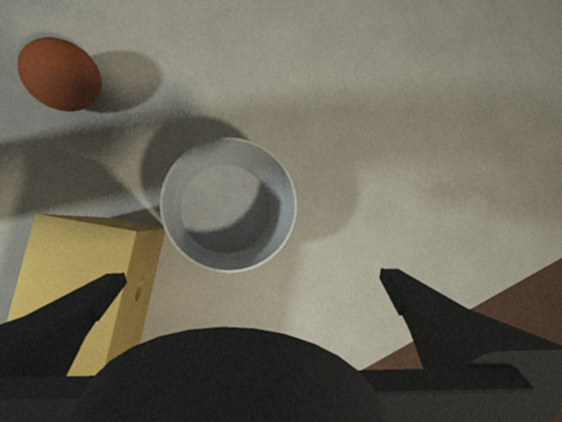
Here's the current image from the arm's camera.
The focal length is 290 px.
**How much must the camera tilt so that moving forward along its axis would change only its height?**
14 deg

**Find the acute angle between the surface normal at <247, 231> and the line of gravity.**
0 deg

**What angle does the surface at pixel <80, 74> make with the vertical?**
41 deg

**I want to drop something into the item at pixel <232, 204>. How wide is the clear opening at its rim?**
12 cm

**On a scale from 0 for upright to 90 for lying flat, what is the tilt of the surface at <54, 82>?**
54 deg

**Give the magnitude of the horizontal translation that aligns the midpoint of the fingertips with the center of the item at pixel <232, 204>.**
4 cm

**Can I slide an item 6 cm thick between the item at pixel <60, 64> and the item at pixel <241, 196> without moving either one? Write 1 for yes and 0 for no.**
1

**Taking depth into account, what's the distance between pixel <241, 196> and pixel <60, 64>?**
21 cm

